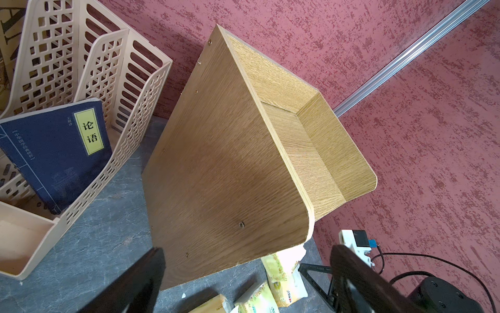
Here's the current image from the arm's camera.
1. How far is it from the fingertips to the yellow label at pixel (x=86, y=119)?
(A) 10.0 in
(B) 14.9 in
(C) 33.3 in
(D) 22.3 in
(B) 14.9 in
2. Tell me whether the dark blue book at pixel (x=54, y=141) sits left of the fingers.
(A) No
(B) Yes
(B) Yes
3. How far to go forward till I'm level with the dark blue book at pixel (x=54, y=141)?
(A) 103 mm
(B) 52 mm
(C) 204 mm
(C) 204 mm
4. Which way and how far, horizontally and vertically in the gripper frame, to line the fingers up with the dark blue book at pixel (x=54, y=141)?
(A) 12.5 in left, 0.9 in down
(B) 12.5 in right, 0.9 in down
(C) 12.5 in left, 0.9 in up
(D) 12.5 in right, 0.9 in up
(A) 12.5 in left, 0.9 in down
